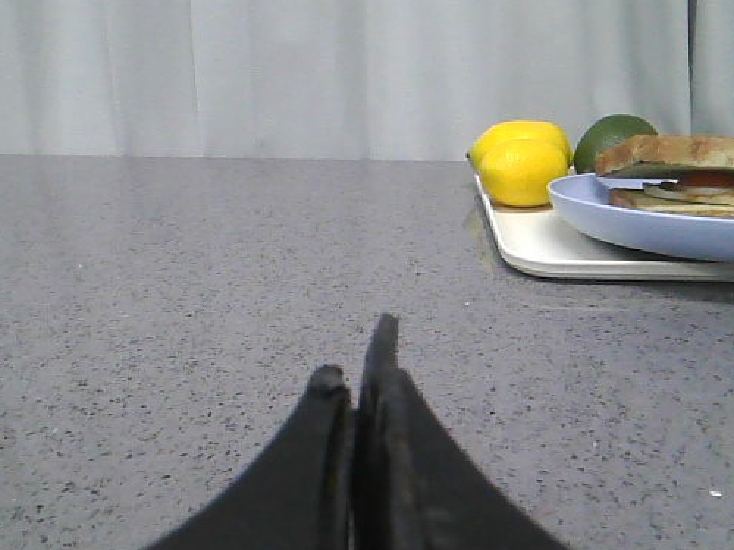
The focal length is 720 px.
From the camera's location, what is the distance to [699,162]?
1.482ft

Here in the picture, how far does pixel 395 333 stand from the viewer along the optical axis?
190mm

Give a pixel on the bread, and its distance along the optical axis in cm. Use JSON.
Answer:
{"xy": [714, 157], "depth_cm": 45.1}

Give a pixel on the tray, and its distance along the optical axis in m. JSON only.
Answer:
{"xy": [543, 247], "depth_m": 0.500}

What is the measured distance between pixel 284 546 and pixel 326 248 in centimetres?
44.3

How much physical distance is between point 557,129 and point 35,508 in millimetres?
512

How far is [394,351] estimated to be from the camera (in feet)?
0.424

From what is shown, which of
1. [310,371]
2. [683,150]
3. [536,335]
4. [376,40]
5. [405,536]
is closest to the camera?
[405,536]

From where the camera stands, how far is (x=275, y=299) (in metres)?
0.422

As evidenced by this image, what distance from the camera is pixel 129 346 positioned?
1.204 feet

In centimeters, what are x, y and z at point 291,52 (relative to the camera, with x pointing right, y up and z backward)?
(-7.8, 23.1, -74.0)

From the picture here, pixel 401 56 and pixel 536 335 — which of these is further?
pixel 401 56

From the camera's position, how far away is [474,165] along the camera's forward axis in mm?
638

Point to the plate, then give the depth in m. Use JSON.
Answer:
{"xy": [689, 228], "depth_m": 0.403}

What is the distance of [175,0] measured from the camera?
2.375 feet

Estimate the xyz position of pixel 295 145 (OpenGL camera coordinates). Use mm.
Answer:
(-78, 141, -780)

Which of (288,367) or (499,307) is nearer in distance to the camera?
(288,367)

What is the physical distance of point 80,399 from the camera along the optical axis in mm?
320

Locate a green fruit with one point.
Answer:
(611,138)

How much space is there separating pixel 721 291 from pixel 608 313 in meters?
0.083

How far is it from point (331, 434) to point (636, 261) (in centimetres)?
37.7
